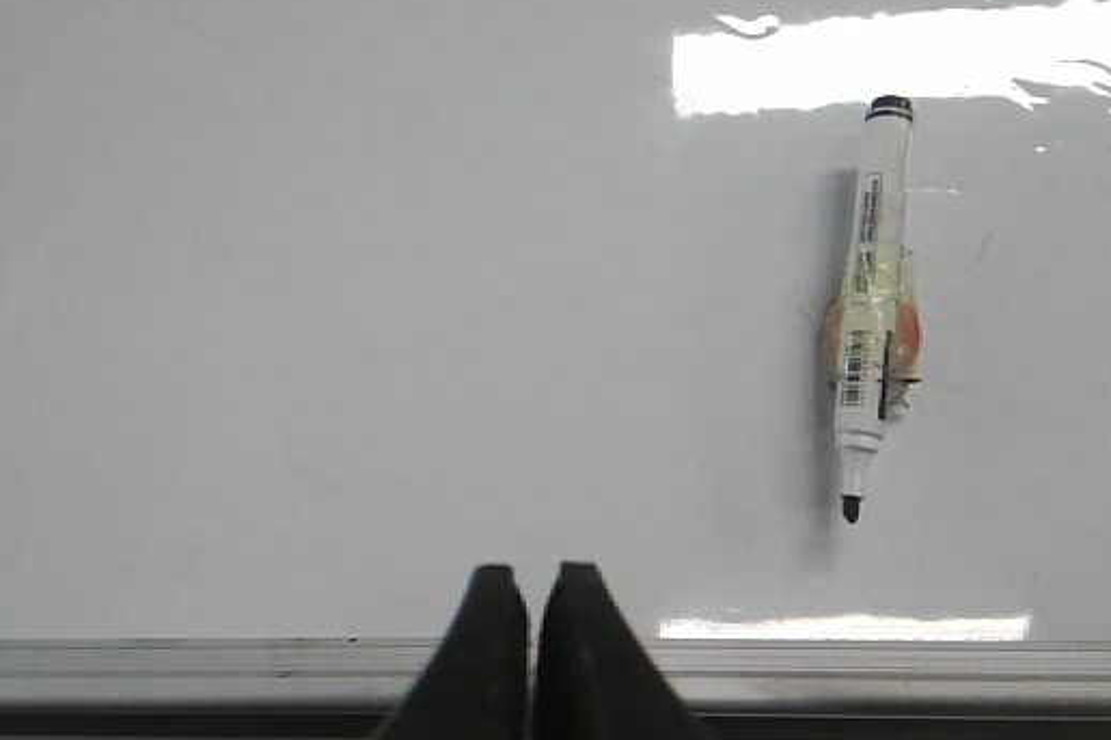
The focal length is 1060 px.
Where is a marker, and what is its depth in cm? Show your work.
Pixel: (870, 307)
Edges: (871, 459), (885, 96)
Size in the image = √((885 − 871)² + (459 − 96)²) = 363 px
Real size ≈ 11.7 cm
Distance from the camera = focal length × real size ÷ size in the image = 1060 × 11.7 ÷ 363 = 34.2 cm
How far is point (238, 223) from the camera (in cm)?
36.7
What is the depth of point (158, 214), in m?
0.37
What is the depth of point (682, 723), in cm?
8.3
